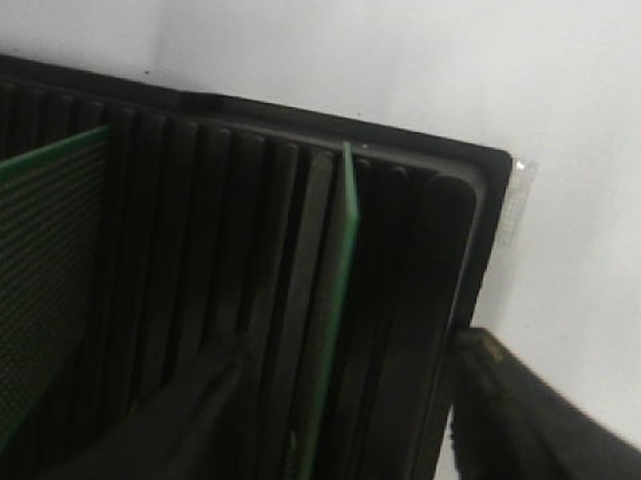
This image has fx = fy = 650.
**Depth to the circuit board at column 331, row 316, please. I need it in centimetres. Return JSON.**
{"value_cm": 16.3}

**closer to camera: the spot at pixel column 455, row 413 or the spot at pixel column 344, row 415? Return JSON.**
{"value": "spot at pixel column 455, row 413"}

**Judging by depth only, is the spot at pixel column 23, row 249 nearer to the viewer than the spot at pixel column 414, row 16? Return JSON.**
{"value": true}

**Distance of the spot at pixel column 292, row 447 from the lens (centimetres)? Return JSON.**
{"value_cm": 18.0}

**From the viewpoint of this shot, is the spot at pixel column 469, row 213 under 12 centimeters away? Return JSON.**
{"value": false}

